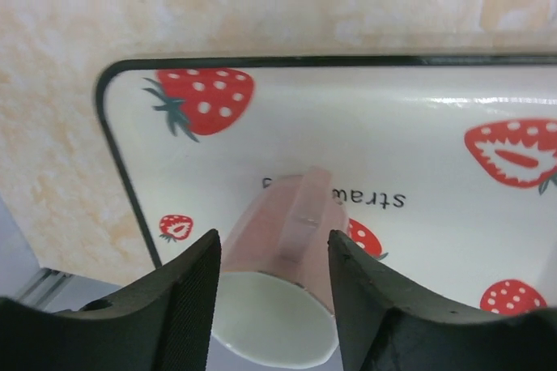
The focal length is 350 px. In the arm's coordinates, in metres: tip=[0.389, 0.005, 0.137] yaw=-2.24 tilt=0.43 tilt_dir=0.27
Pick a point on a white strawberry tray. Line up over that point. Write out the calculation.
White strawberry tray: at (462, 149)
Where the gripper would land: (332, 131)
Gap right in the image ≈ 0.081 m
Gap up in the image ≈ -0.001 m
Image right, in the arm's axes = (cos(yaw), sin(yaw)) = (cos(-2.24), sin(-2.24)) = (-0.620, -0.784)
Image up, in the arm's axes = (-sin(yaw), cos(yaw)) = (0.784, -0.620)
Move = gap right × image right + gap up × image up = 0.081 × (-0.620, -0.784) + (-0.001) × (0.784, -0.620) = (-0.051, -0.063) m
New position = tip + move = (0.389, 0.005) + (-0.051, -0.063) = (0.338, -0.058) m
Length of the move = √((-0.051)² + (-0.063)²) = 0.081 m
Lined up before moving (within 0.02 m)? 0.081 ≥ 0.02, so no
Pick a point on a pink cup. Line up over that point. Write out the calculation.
Pink cup: at (274, 321)
Where the gripper would land: (332, 131)
Gap right in the image ≈ -0.003 m
Gap up in the image ≈ -0.071 m
Image right, in the arm's axes = (cos(yaw), sin(yaw)) = (cos(-2.24), sin(-2.24)) = (-0.620, -0.784)
Image up, in the arm's axes = (-sin(yaw), cos(yaw)) = (0.784, -0.620)
Move = gap right × image right + gap up × image up = -0.003 × (-0.620, -0.784) + (-0.071) × (0.784, -0.620) = (-0.054, 0.046) m
New position = tip + move = (0.389, 0.005) + (-0.054, 0.046) = (0.335, 0.051) m
Length of the move = √((-0.054)² + 0.046²) = 0.071 m
Lined up before moving (within 0.02 m)? 0.071 ≥ 0.02, so no
